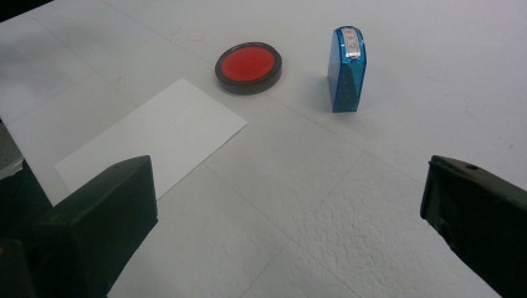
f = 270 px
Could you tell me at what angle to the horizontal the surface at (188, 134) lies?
About 1 degree
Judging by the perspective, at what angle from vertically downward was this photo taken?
About 35 degrees
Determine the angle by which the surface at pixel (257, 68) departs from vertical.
About 88 degrees
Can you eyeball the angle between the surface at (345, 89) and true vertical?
About 2 degrees
